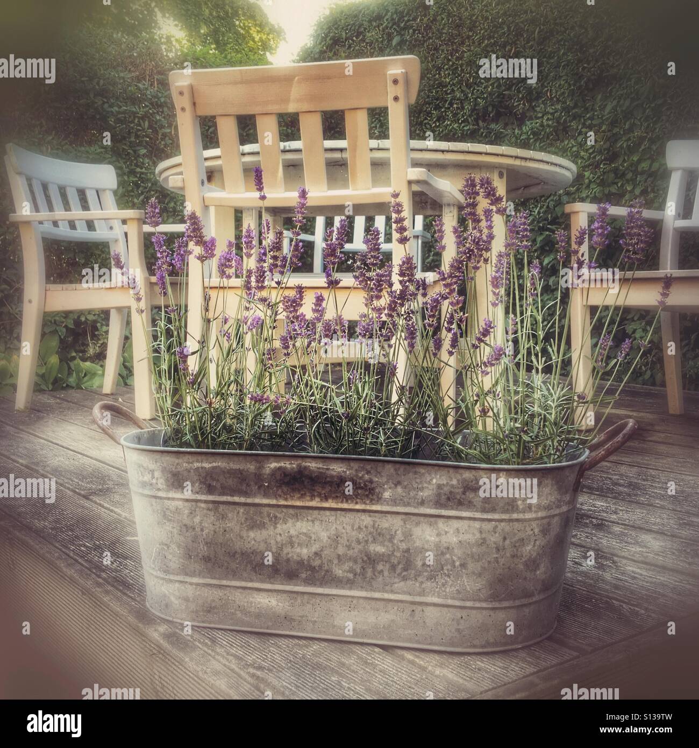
Does the cream wooden chair at (308, 108) have a width larger than 1m? Answer: No
what length is the chair backrest slat at (295, 85) Answer: 0.49m
How long is the round wooden table at (421, 155), measured along its longest visible side? Answer: 1.06m
Camera distance of the chair backrest slat at (295, 85)? Answer: 2.12m
